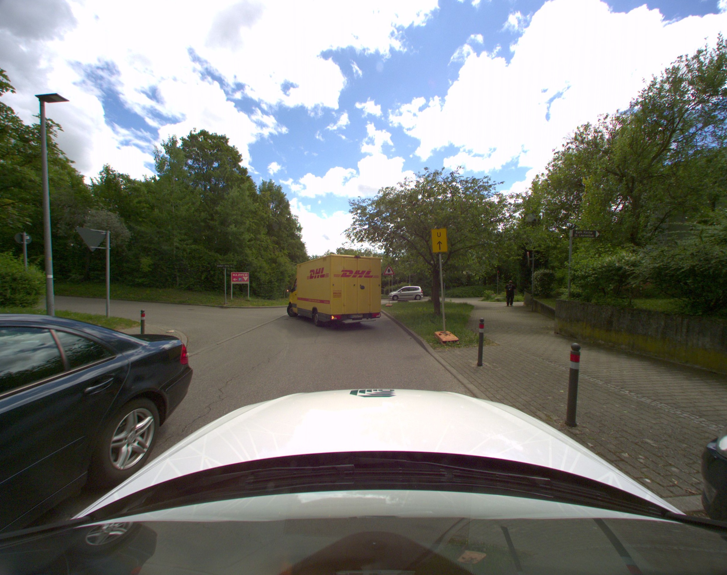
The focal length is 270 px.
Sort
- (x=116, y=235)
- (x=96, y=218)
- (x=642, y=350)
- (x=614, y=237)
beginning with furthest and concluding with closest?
(x=116, y=235), (x=96, y=218), (x=614, y=237), (x=642, y=350)

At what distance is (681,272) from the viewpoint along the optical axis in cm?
470

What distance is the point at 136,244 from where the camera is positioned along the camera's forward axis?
65.4 feet

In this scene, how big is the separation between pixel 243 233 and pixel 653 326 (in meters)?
23.2

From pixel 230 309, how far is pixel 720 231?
65.2 ft

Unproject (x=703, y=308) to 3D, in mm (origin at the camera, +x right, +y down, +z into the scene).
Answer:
(5962, 402, 4849)

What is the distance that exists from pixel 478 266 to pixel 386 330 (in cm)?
1153

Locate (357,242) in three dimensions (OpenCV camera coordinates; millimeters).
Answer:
(-599, -2192, 14142)

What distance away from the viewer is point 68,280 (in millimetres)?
18989

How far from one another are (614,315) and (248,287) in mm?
20157

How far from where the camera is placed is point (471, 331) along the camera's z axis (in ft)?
26.8

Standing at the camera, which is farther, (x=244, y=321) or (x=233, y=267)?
(x=233, y=267)

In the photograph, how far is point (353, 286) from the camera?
9.78m

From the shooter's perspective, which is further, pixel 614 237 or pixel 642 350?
pixel 614 237

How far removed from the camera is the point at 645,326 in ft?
18.1

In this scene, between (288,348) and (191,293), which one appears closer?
(288,348)

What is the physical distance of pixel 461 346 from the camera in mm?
6600

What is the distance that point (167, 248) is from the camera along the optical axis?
58.3 ft

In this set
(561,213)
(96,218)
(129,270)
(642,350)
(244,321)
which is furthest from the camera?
(129,270)

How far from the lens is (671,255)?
192 inches

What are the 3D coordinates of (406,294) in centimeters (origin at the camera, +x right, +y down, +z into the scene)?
(411, 92, 2932)

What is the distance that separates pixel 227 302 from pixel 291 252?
41.0 ft

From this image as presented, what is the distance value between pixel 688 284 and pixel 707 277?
25 centimetres
